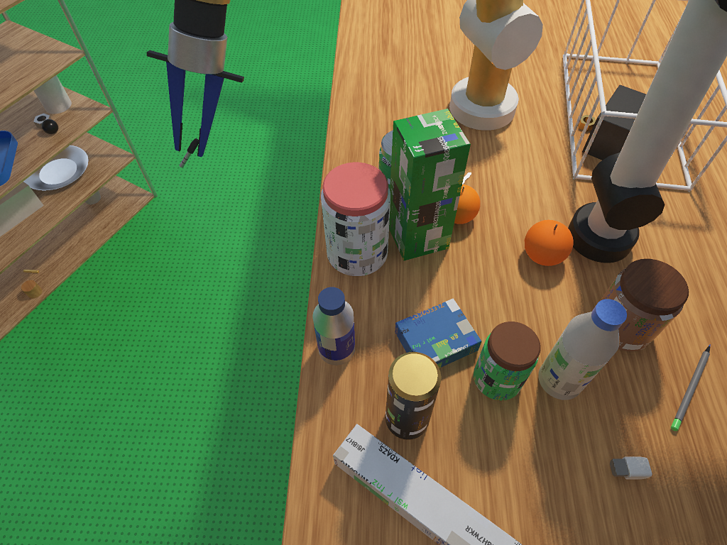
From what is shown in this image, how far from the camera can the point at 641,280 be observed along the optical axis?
0.626 metres

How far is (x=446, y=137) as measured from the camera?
62.6 centimetres

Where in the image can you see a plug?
(631, 468)

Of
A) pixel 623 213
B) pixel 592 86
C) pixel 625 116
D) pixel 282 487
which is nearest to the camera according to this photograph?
pixel 623 213

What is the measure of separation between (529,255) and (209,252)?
1.182 metres

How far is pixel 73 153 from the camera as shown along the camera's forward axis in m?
1.659

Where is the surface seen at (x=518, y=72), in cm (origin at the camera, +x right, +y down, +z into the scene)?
(30.0, -38.8, 102.7)

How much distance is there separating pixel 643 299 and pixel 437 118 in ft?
1.053

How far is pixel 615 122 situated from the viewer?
834 mm

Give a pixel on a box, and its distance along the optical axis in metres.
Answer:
[426,182], 0.649 metres

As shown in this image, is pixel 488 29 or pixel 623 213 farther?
pixel 488 29

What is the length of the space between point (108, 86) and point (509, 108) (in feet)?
6.108

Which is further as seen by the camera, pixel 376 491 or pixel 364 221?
pixel 364 221

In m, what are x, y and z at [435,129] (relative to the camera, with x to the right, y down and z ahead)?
(0.086, -0.171, 0.633)

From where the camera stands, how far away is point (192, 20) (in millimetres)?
642

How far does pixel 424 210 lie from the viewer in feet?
2.274

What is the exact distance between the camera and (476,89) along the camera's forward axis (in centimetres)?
89.8

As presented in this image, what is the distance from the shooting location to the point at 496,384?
0.618 metres

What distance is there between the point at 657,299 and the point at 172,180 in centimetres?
164.6
